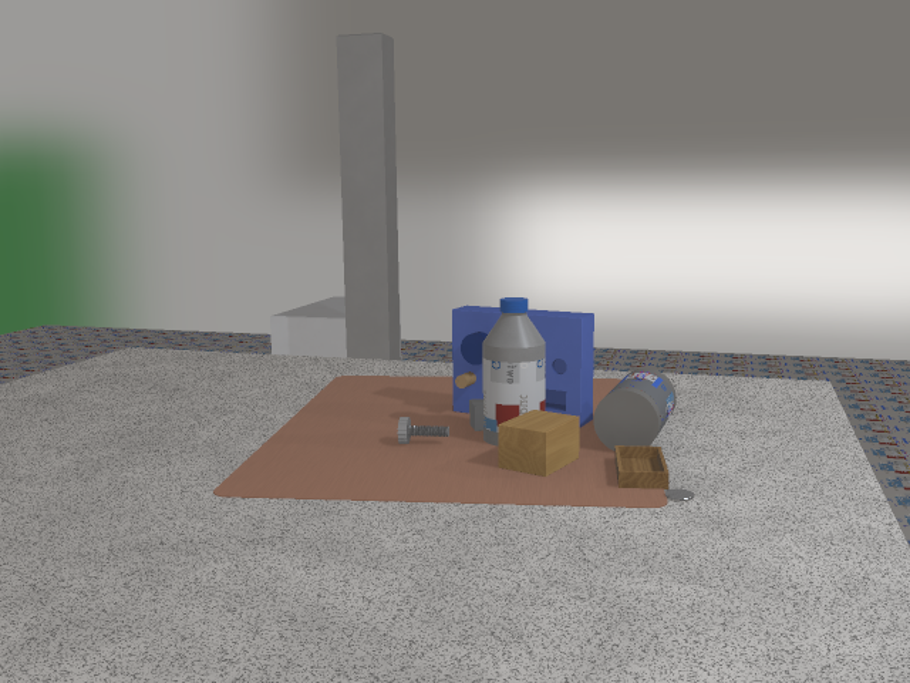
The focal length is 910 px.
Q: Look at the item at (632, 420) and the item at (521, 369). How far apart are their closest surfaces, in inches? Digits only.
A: 2.3
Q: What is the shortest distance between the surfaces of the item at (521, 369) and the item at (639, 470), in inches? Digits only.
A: 3.6
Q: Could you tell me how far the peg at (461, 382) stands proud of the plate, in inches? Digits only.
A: 0.9
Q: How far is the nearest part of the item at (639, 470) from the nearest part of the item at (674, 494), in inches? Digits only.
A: 0.2
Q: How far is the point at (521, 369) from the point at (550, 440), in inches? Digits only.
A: 4.1
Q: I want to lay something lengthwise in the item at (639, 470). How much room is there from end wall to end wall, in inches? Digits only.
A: 3.0
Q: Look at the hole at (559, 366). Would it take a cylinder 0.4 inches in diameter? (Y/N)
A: Y
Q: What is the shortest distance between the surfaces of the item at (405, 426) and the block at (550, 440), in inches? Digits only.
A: 3.3
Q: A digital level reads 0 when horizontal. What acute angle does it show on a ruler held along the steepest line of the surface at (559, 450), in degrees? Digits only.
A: 90
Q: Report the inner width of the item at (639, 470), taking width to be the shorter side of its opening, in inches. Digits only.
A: 1.5
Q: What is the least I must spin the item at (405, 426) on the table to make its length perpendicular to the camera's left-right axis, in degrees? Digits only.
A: 83
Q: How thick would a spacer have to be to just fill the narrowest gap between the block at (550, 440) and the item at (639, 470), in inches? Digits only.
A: 1.4
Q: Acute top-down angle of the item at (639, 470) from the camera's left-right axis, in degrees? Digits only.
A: 83
